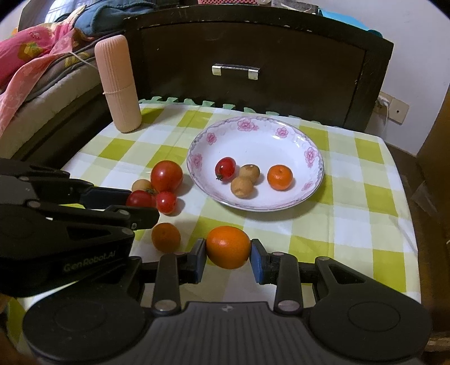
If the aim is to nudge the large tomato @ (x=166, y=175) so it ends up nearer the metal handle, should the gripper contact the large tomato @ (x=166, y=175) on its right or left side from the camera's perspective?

Left.

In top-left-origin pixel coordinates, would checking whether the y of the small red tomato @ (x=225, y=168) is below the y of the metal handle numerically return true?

No.

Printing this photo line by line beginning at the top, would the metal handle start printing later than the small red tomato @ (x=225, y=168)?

No.

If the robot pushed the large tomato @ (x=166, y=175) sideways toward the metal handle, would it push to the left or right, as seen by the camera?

Right.

